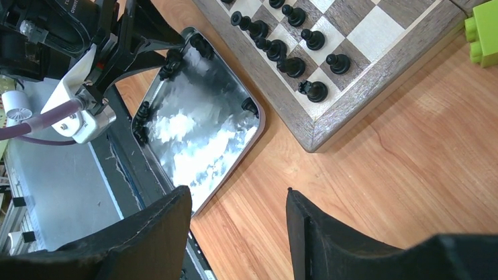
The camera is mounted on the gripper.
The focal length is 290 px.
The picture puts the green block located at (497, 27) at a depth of 17 cm.
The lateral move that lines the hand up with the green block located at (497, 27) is 15 cm to the right.
